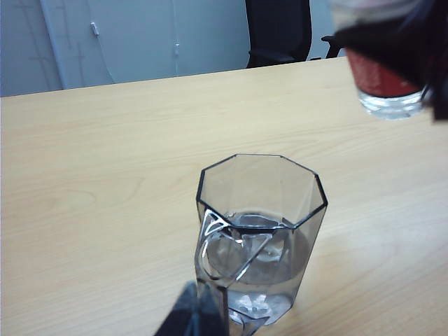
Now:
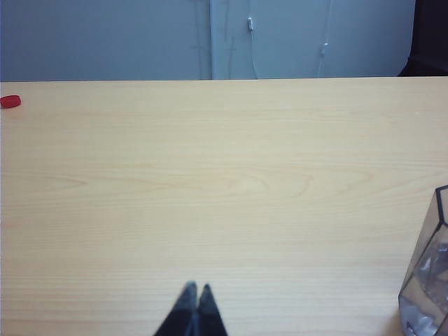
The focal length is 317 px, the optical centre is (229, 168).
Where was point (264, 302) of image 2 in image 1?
[84, 319]
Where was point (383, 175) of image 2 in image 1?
[210, 162]
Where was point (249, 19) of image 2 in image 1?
[92, 24]
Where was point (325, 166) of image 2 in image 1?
[157, 165]
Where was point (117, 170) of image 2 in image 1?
out of view
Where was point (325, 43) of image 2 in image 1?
[177, 44]
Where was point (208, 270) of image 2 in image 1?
[20, 305]
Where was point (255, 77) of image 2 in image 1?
[113, 83]
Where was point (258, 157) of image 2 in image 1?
[88, 168]
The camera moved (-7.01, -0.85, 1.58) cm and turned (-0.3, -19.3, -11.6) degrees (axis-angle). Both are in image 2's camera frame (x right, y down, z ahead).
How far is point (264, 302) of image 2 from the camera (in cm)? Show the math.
Same point in image 1: (84, 319)
Lens distortion: small
With the camera's turn undone = (84, 319) rotated by (0.3, 19.3, 11.6) degrees = (176, 283)
Shift in x = 176 - 264 = -88 px
Pixels from centre = 176 - 229 = -53 px
Depth = (focal length * move right - pixels from centre * move ahead) / shift = (317 * (-7.01) - (-53) * 1.58) / (-88) = (-2222.17 - (-83.74)) / (-88) = -2138.43 / (-88) = 24.3 cm
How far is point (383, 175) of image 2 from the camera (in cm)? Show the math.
Same point in image 1: (210, 162)
Lens distortion: small
With the camera's turn undone = (210, 162) rotated by (0.3, 19.3, 11.6) degrees = (320, 167)
Shift in x = 320 - 383 = -63 px
Pixels from centre = 320 - 229 = 91 px
Depth = (focal length * move right - pixels from centre * move ahead) / shift = (317 * (-7.01) - 91 * 1.58) / (-63) = (-2222.17 - 143.78) / (-63) = -2365.95 / (-63) = 37.6 cm
